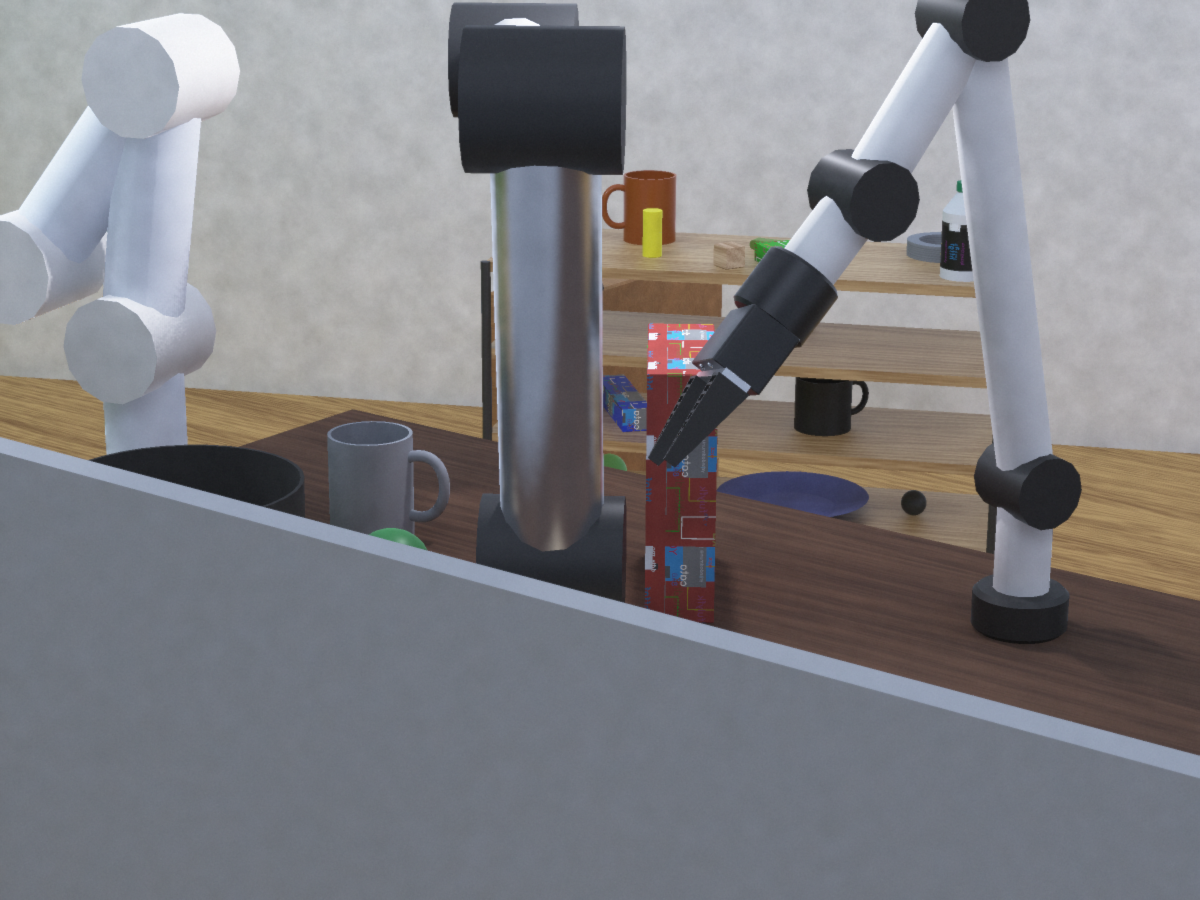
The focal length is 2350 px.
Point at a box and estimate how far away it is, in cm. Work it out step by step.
Pixel: (679, 487)
Edges: (646, 472), (716, 473)
Size in pixels = √((716 - 646)² + (473 - 472)²) = 70 px
True size ≈ 5.5 cm
Depth = focal length × true size / size in pixels = 2350 × 5.5 / 70 = 184.6 cm
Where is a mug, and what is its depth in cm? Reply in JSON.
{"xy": [378, 477], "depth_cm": 204.3}
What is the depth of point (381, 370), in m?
5.212
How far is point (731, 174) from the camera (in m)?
4.914
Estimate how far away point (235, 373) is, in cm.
529.0
